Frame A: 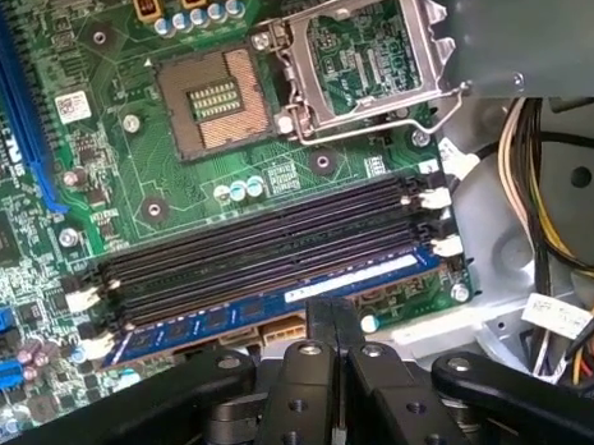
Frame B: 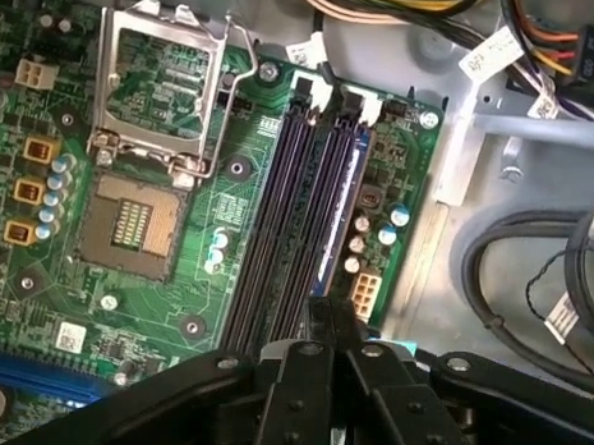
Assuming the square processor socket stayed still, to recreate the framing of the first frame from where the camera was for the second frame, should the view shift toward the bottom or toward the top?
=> toward the bottom
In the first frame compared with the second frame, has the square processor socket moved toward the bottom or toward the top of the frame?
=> toward the top
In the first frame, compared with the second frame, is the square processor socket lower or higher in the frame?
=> higher
